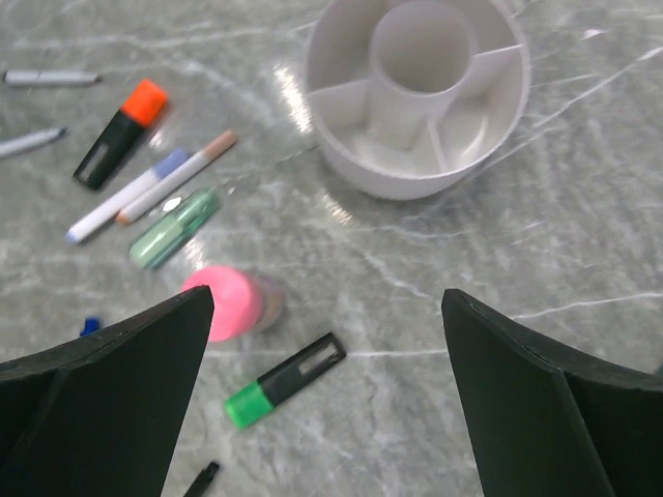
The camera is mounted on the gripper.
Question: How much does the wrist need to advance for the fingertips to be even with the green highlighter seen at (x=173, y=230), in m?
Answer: ~0.145 m

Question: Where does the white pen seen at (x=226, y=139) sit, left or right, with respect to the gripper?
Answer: Left

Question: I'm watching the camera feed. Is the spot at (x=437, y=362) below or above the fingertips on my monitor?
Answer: Below

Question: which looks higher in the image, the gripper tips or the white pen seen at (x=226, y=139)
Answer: The white pen seen at (x=226, y=139)

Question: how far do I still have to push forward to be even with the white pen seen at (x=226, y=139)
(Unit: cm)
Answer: ~21.4 cm

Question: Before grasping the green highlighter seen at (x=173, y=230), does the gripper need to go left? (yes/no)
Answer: Yes

